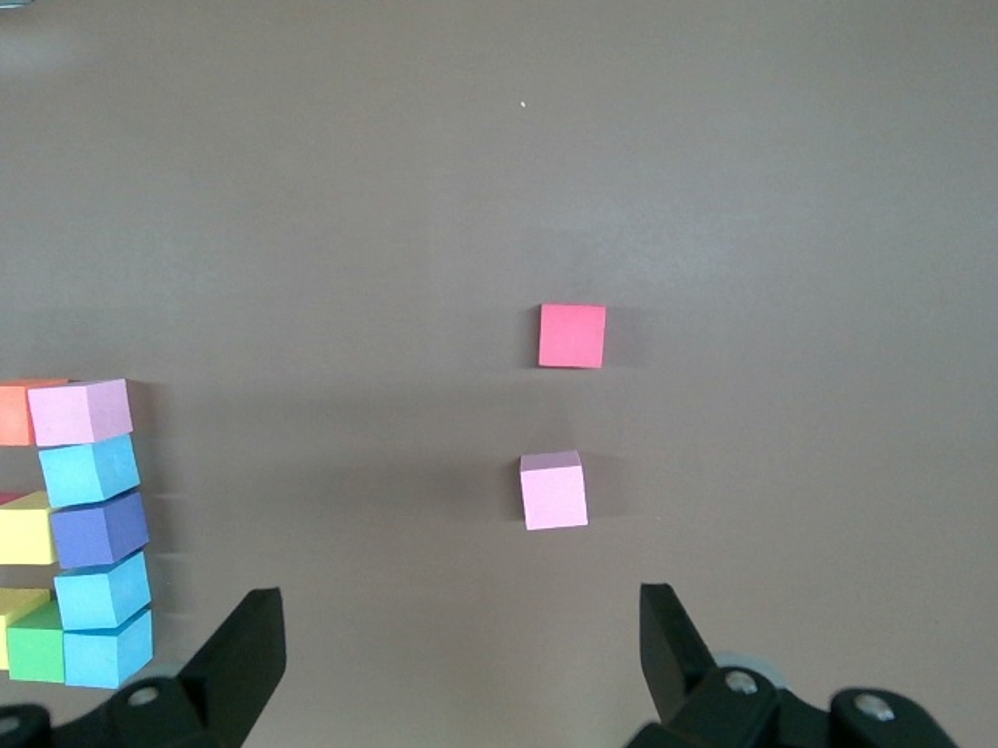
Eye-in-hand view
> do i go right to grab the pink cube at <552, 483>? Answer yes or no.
Yes.
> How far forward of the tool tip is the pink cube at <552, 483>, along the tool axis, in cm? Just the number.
41.5
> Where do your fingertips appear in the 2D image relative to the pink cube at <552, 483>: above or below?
Below.
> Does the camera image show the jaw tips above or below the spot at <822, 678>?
Above.
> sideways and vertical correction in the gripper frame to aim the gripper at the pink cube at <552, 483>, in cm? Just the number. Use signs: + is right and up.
6.3, -9.3
